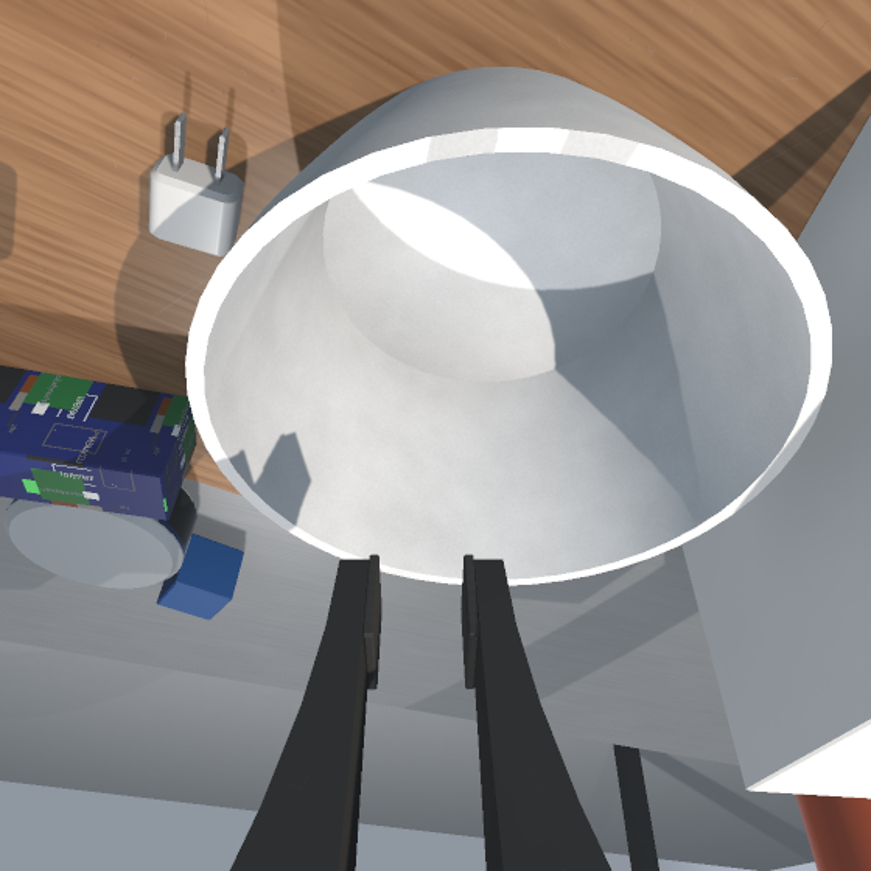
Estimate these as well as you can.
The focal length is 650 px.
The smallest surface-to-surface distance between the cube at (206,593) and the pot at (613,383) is 0.172 m.
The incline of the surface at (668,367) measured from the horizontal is 76 degrees.
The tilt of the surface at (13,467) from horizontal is 0 degrees.
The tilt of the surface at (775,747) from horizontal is 90 degrees.
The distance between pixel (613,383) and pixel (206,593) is 0.252 m.
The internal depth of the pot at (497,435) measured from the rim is 0.084 m.
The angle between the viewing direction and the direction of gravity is 48 degrees.
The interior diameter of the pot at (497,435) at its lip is 0.155 m.
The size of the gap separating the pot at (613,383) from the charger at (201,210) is 0.020 m.
